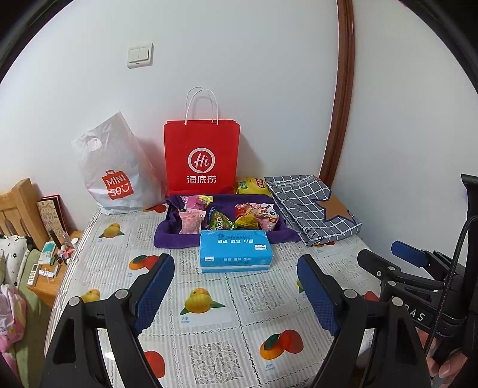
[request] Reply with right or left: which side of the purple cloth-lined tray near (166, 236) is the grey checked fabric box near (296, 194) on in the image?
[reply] right
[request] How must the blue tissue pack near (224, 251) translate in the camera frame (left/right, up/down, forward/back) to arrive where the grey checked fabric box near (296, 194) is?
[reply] 0.251 m right, then 0.138 m up, then 0.297 m forward
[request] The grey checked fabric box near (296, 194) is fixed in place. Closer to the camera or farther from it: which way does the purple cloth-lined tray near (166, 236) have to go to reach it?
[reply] farther
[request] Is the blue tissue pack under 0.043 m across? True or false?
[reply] false
